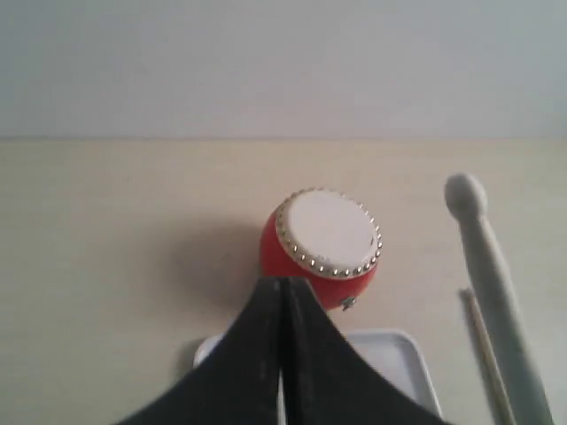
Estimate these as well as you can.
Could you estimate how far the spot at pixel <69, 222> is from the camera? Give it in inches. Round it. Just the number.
21
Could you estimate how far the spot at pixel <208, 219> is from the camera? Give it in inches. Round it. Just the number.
23
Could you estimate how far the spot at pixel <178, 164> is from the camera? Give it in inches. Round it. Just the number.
25
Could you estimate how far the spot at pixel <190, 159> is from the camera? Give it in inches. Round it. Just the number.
25
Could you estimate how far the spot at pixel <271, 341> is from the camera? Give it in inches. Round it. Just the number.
3
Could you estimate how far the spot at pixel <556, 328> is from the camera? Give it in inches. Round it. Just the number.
23
